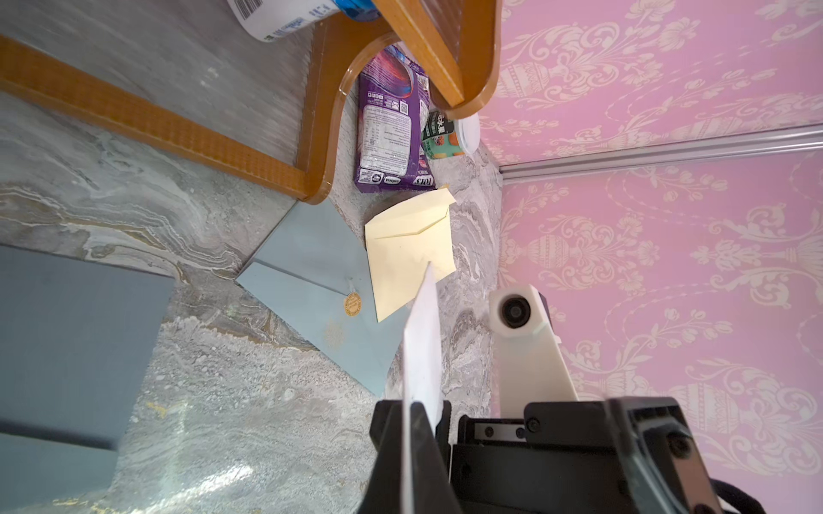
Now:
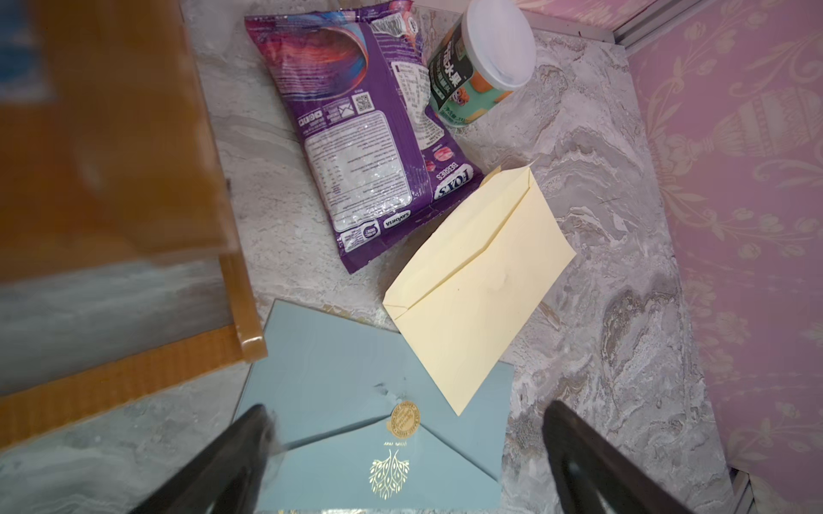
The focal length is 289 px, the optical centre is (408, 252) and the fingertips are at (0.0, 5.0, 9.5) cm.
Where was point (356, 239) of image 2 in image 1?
[367, 177]
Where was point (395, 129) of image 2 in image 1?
[412, 132]
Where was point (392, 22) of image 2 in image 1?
[423, 80]
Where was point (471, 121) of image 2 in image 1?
[434, 158]
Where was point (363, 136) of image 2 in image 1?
[397, 124]
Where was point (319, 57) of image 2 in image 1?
[392, 70]
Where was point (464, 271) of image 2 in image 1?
[406, 238]
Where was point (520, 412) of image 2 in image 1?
[404, 346]
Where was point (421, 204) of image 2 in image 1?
[406, 180]
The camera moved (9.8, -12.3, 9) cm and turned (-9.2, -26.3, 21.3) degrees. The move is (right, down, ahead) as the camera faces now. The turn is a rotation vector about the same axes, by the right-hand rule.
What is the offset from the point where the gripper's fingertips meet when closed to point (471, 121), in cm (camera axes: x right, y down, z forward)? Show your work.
In image 1: (434, 158)
Lens distortion: small
Without the rotation = (434, 158) rotated by (9.2, 26.3, -21.3) degrees = (532, 55)
Shift in y = 55 - 121 = -66 px
Pixels from centre = 55 - 252 = -197 px
Depth = (focal length × move down - pixels from centre × move ahead) / shift = (289 × (-12.3) - (-197) × 9) / (-66) = (-3554.7 - (-1773)) / (-66) = -1781.7 / (-66) = 27.0 cm
Right of the camera ≈ 5.9 cm
Down from the camera ≈ -11.5 cm
Offset = (right, down, depth) - fingertips = (5.9, -11.5, 27.0) - (0.0, 5.0, 9.5) = (5.9, -16.5, 17.5) cm
If I closed now, would that point be between the fingertips? no
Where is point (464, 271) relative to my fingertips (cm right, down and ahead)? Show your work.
In image 1: (406, 238)
Lens distortion: small
Without the rotation = (406, 238) rotated by (9.2, 26.3, -21.3) degrees = (531, 162)
Shift in y = 162 - 271 = -109 px
Pixels from centre = 162 - 252 = -90 px
Depth = (focal length × move down - pixels from centre × move ahead) / shift = (289 × (-12.3) - (-90) × 9) / (-109) = (-3554.7 - (-810)) / (-109) = -2744.7 / (-109) = 25.2 cm
Right of the camera ≈ 4.9 cm
Down from the camera ≈ 1.5 cm
Offset = (right, down, depth) - fingertips = (4.9, 1.5, 25.2) - (0.0, 5.0, 9.5) = (4.9, -3.5, 15.7) cm
If I closed now, would that point be between the fingertips? no
